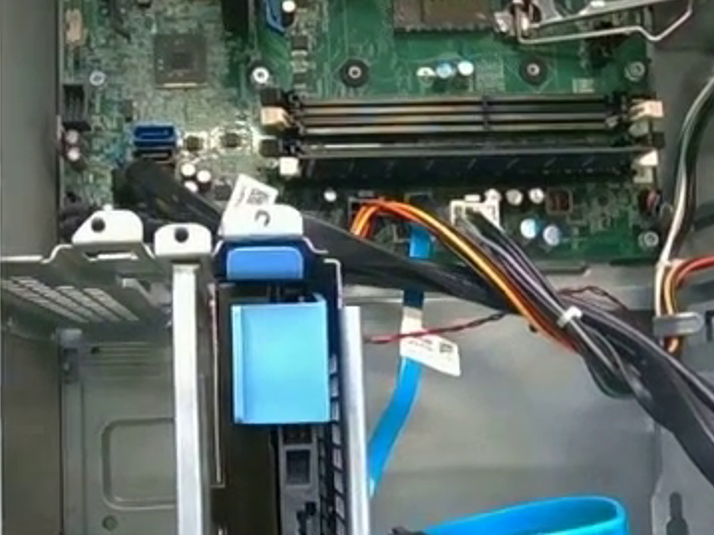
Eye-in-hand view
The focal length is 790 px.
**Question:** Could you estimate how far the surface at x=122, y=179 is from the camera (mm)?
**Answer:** Around 282mm

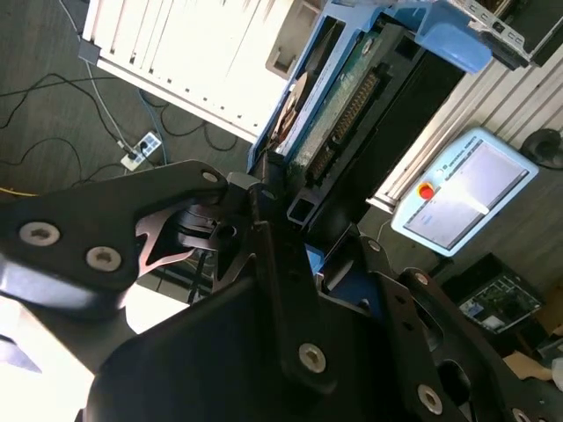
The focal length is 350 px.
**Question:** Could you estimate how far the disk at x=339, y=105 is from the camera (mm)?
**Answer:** Around 123mm

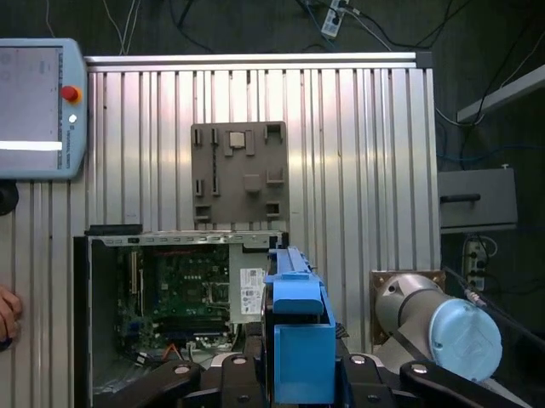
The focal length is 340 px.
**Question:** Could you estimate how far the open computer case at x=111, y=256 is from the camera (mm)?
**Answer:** Around 690mm

